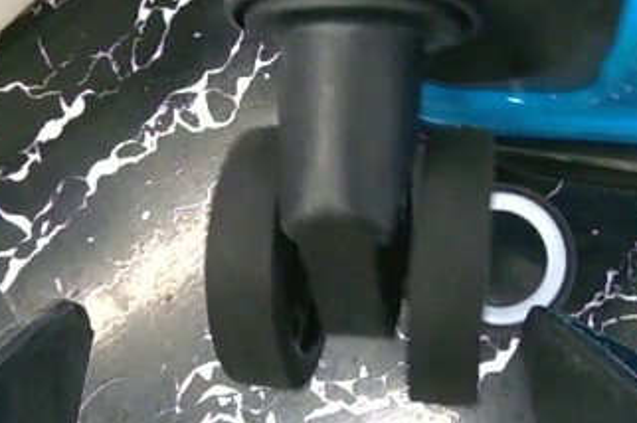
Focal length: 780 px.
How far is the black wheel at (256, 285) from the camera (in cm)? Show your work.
Real size ≈ 4.4 cm
Edges: (226, 158), (280, 387)
Size in pixels = √((280 - 226)² + (387 - 158)²) = 235 px
Distance = focal length · real size / size in pixels = 780 · 4.4 / 235 = 14.6 cm
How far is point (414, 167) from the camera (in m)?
0.13
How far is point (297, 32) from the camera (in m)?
0.12
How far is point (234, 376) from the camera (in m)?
0.15
